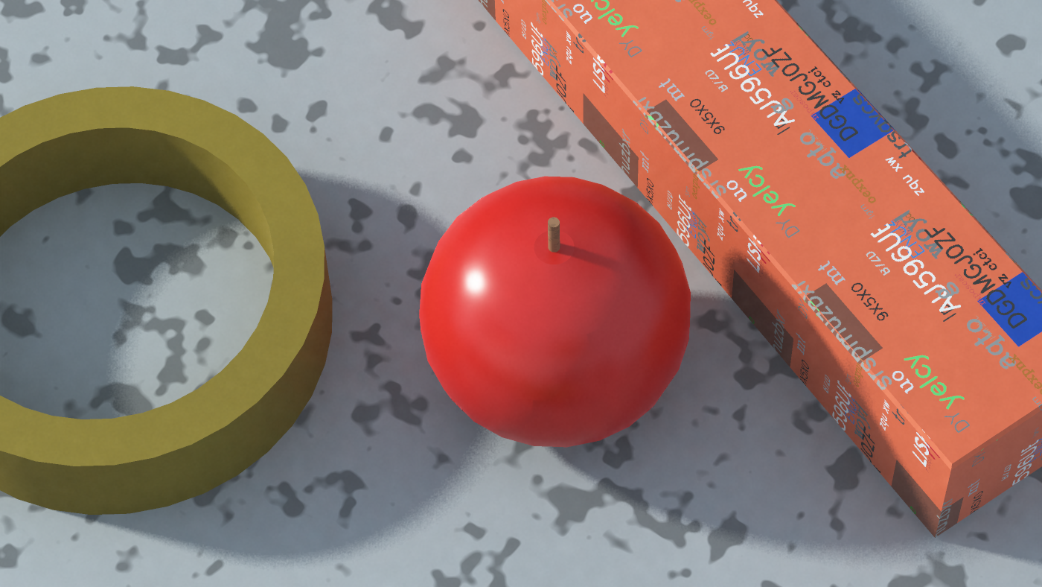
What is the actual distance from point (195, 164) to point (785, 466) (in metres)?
0.154

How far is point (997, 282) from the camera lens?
25.43 inches

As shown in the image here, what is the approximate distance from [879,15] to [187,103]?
171 millimetres

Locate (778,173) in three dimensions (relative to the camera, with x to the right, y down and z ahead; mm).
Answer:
(57, -27, 661)

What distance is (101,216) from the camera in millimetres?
700

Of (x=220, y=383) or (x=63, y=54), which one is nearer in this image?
(x=220, y=383)

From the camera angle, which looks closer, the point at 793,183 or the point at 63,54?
the point at 793,183

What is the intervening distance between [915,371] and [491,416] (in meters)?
0.091

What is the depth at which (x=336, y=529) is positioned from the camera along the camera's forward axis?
25.89 inches

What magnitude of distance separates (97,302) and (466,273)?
0.104 metres

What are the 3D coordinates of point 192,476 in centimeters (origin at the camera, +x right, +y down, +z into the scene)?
(-7.3, 4.0, 65.4)

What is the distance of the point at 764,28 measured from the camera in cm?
68.1

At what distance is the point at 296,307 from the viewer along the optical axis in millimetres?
658

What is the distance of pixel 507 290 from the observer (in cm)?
62.6

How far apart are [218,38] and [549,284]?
0.464ft

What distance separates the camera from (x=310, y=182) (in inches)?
27.69

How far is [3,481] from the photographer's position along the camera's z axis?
65.8cm

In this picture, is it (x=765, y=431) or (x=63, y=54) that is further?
(x=63, y=54)

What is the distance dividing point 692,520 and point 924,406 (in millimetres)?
60

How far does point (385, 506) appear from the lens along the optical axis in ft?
2.166

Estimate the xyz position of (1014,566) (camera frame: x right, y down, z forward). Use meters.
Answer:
(0.108, 0.060, 0.650)
